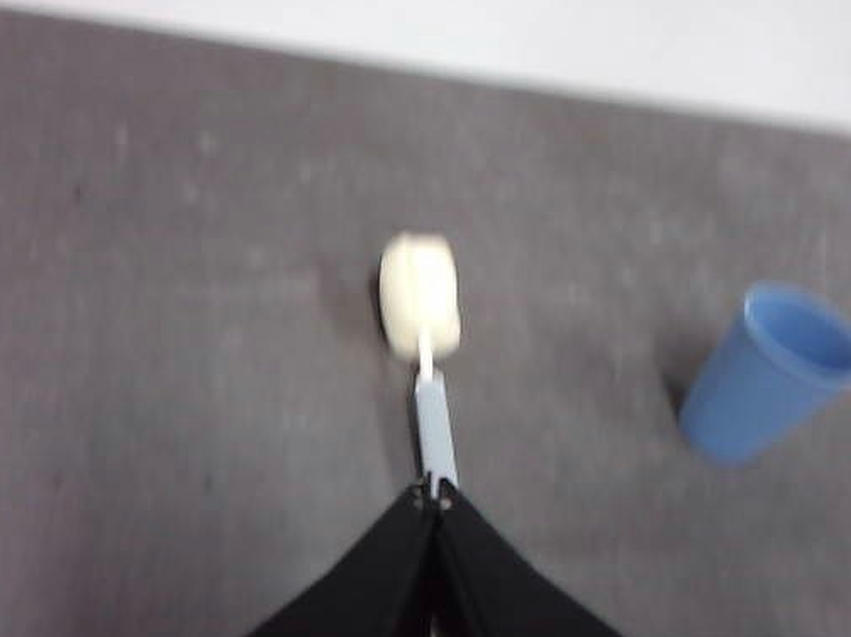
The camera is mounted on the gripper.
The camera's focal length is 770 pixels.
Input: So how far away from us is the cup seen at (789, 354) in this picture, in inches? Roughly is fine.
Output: 19 inches
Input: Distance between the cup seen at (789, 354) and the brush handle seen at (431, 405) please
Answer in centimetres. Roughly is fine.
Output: 23 centimetres
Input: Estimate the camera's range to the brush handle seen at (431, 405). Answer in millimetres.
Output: 466 millimetres
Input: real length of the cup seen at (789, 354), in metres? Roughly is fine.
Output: 0.13 metres
